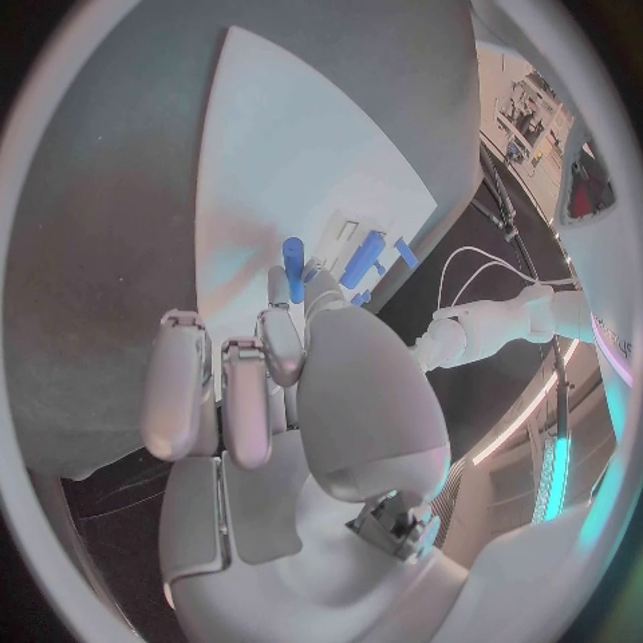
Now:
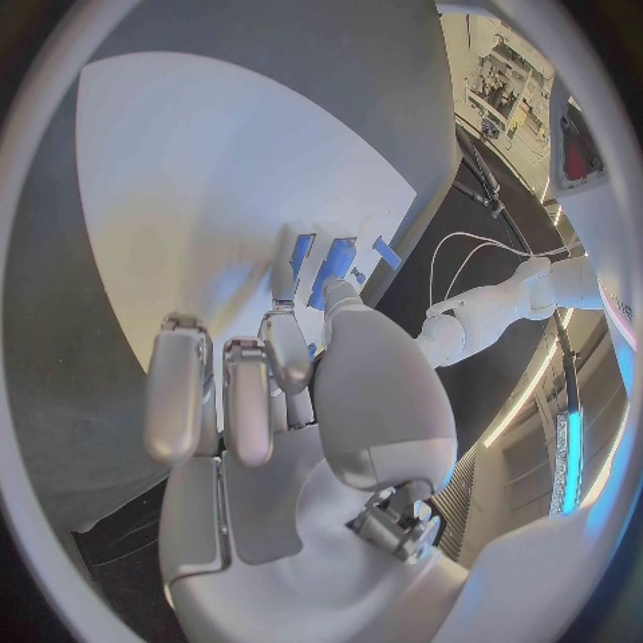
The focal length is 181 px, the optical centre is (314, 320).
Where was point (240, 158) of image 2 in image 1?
[322, 154]
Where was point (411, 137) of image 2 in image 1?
[439, 156]
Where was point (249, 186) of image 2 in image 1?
[322, 176]
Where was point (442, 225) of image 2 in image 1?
[457, 238]
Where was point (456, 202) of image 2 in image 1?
[472, 219]
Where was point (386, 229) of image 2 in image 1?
[407, 232]
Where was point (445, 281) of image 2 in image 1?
[454, 290]
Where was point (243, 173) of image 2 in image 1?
[321, 165]
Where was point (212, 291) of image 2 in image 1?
[275, 250]
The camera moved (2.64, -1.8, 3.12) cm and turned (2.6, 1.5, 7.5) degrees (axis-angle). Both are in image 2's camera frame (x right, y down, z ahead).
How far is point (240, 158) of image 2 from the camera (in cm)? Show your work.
In image 1: (322, 154)
Lens distortion: too large to triangulate
Estimated depth ≈ 6.8 cm
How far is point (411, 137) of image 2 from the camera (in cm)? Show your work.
In image 1: (439, 156)
Lens distortion: too large to triangulate
Estimated depth ≈ 14.8 cm
